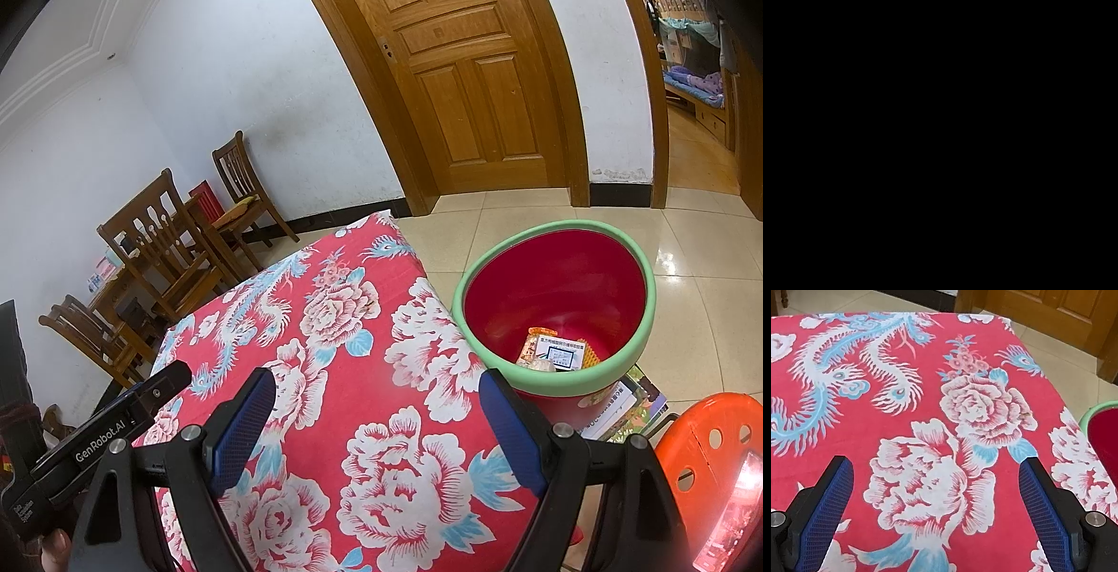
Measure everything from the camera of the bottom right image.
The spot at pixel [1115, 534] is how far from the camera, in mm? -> 71 millimetres
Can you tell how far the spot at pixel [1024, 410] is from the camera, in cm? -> 34.8 centimetres
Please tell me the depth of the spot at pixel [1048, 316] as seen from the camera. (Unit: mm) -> 1511 millimetres
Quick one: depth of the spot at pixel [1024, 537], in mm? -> 242 millimetres
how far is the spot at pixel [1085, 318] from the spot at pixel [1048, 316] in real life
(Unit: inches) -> 8.8 inches
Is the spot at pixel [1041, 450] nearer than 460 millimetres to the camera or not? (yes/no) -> Yes
